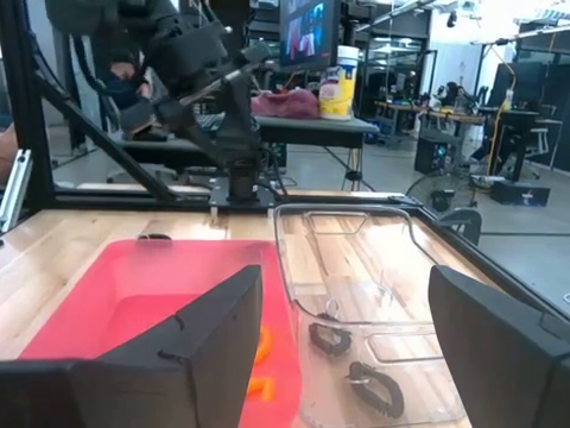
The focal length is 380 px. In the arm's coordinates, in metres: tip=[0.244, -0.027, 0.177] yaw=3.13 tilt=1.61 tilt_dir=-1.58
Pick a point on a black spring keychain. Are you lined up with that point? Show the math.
Black spring keychain: pixel (361, 375)
Going straight down, the gripper lands: below the picture
Error right in the picture ≈ 0.054 m
Error up in the picture ≈ 0.197 m
Picture right, in the arm's axes = (cos(yaw), sin(yaw)) = (cos(3.13), sin(3.13)) = (-1.000, 0.012)
Picture up, in the arm's axes = (-sin(yaw), cos(yaw)) = (-0.012, -1.000)
Move = error right × picture right + error up × picture up = 0.054 × (-1.000, 0.012) + 0.197 × (-0.012, -1.000) = (-0.056, -0.196) m
New position = tip + move = (0.244, -0.027) + (-0.056, -0.196) = (0.188, -0.223) m
Distance to move = √((-0.056)² + (-0.196)²) = 0.204 m
Lined up (within 0.02 m)? 0.204 ≥ 0.02, so no
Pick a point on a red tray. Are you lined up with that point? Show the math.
Red tray: pixel (147, 275)
Going straight down, the gripper lands: below the picture
Error right in the picture ≈ -0.187 m
Error up in the picture ≈ 0.302 m
Picture right, in the arm's axes = (cos(yaw), sin(yaw)) = (cos(3.13), sin(3.13)) = (-1.000, 0.012)
Picture up, in the arm's axes = (-sin(yaw), cos(yaw)) = (-0.012, -1.000)
Move = error right × picture right + error up × picture up = -0.187 × (-1.000, 0.012) + 0.302 × (-0.012, -1.000) = (0.183, -0.304) m
New position = tip + move = (0.244, -0.027) + (0.183, -0.304) = (0.427, -0.331) m
Distance to move = √(0.183² + (-0.304)²) = 0.355 m
Lined up (within 0.02 m)? 0.355 ≥ 0.02, so no
